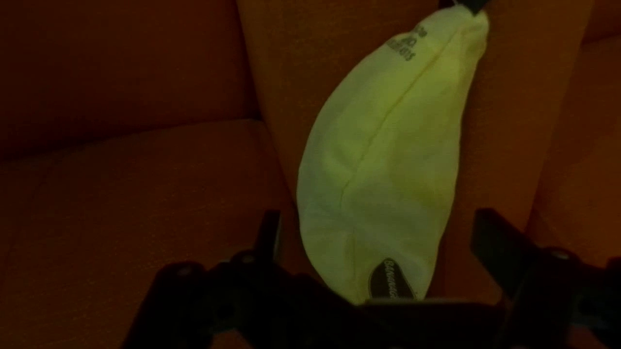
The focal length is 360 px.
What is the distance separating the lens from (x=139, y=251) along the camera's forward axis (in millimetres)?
248

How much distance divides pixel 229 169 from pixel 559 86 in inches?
9.50

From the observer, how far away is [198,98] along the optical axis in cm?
36.1

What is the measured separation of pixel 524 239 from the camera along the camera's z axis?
12.7 cm

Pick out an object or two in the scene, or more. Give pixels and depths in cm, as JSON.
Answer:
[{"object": "dark label", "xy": [391, 281], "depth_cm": 21.6}]

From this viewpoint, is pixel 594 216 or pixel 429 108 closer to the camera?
pixel 429 108

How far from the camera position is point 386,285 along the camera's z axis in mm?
218

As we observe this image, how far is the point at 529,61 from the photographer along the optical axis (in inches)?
7.77

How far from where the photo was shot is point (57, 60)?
12.06 inches

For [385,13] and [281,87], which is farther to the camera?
[281,87]

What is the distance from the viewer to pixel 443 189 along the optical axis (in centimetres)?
19.0

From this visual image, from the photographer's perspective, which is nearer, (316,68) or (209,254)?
(316,68)

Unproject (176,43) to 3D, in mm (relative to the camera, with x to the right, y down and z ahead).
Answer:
(-126, -123, 329)

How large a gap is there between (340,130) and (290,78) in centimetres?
4.2

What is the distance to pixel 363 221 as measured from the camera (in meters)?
0.18

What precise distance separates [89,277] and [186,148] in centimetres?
13.4

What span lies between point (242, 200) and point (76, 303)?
12.4 centimetres

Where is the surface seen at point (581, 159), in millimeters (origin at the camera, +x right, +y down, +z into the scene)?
(221, -14, 293)
